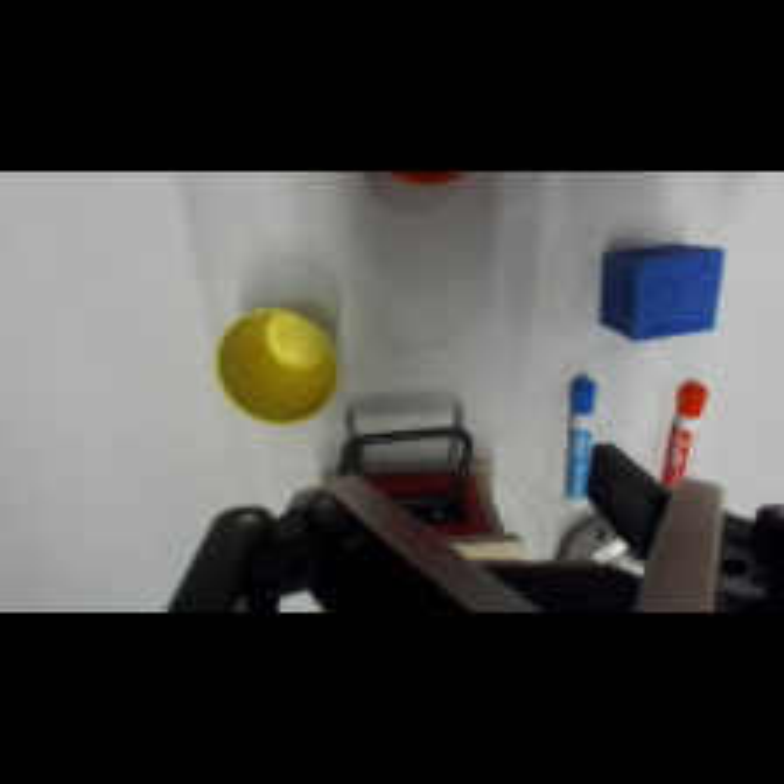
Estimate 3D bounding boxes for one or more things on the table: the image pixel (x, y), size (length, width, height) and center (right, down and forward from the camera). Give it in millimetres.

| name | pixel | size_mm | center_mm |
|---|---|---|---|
| blue cube | [645, 292] | [61, 57, 53] | [187, -73, 302] |
| yellow cup | [274, 365] | [78, 60, 69] | [-78, -20, 312] |
| red marker | [691, 397] | [95, 19, 15] | [249, 38, 363] |

